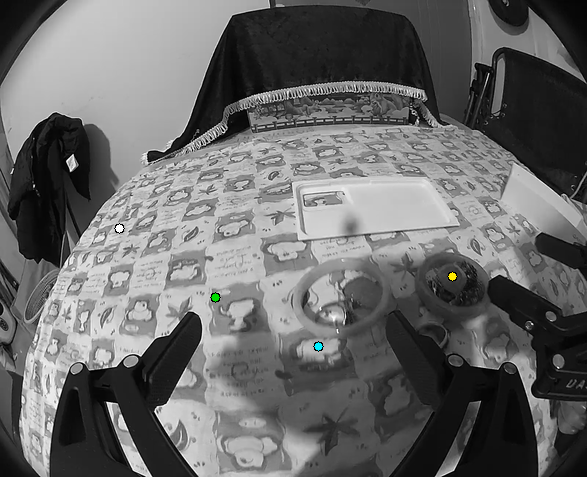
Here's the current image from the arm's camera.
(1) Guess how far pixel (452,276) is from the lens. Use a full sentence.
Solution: The depth of pixel (452,276) is 135 mm.
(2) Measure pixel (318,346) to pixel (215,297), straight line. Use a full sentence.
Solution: Taking depth into account, pixel (318,346) and pixel (215,297) are 87 mm apart.
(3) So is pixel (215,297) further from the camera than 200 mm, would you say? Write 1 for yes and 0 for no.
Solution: 0
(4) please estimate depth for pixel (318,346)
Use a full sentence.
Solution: Looking through the camera, pixel (318,346) is about 137 mm away.
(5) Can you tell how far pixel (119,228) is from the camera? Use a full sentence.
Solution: Looking through the camera, pixel (119,228) is about 259 mm away.
